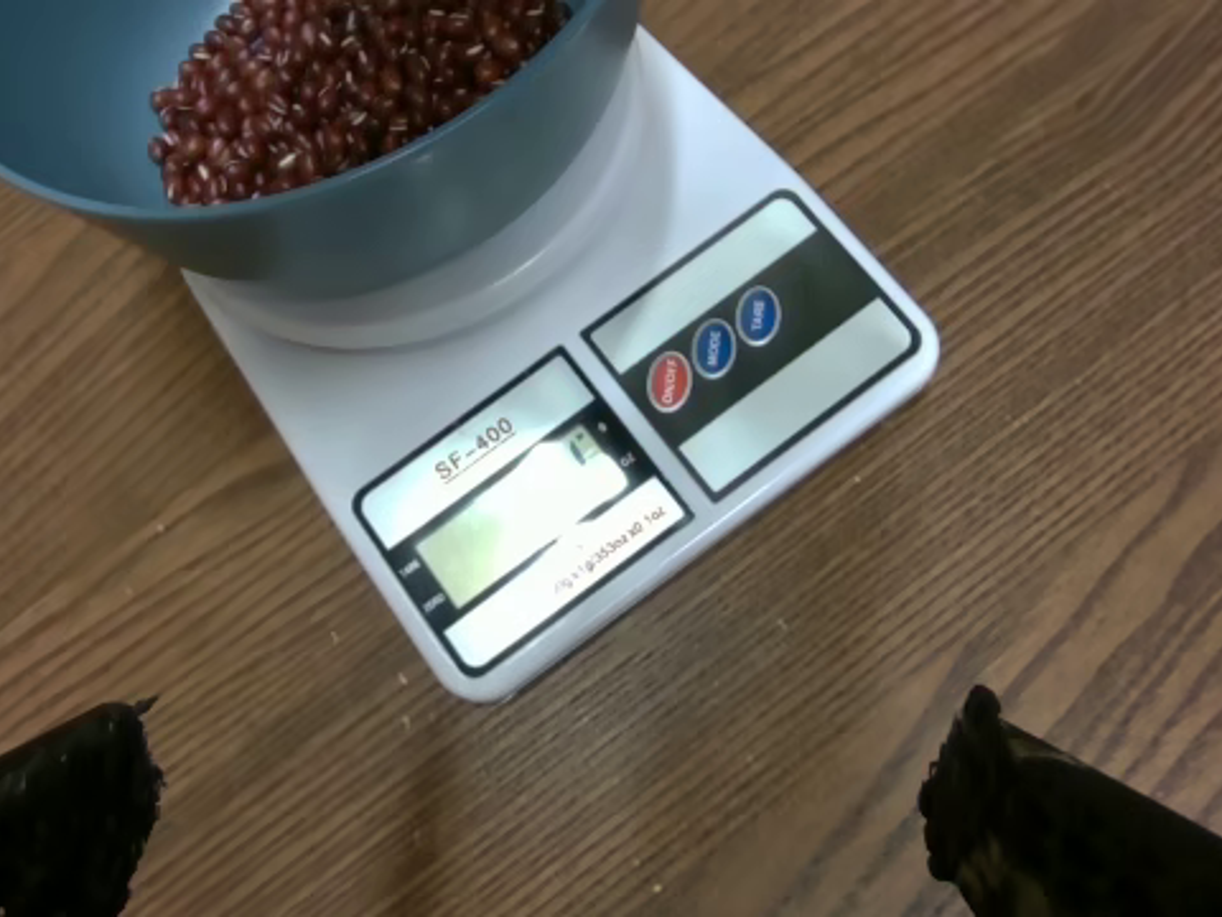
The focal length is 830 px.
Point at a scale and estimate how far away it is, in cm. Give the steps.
Pixel: (551, 408)
Opposite edges: (323, 503), (800, 181)
Span in the image = √((800 − 323)² + (503 − 181)²) = 576 px
True span ≈ 15.0 cm
Depth = focal length × true span ÷ span in the image = 830 × 15.0 ÷ 576 = 21.6 cm
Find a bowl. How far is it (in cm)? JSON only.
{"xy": [36, 72], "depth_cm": 19.8}
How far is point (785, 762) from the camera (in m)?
0.196
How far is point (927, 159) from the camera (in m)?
0.238
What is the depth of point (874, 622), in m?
0.202
